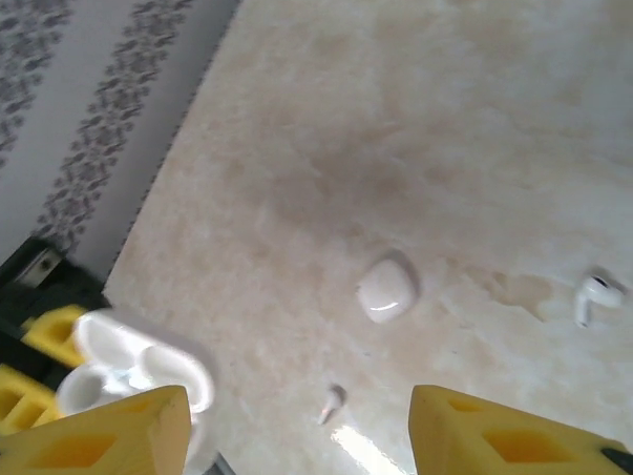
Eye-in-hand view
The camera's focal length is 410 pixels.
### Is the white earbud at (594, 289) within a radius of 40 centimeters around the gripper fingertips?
yes

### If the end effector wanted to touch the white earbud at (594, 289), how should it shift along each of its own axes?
right by 18.9 centimeters, then down by 6.3 centimeters, then forward by 15.3 centimeters

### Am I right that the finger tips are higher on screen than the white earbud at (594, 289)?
no

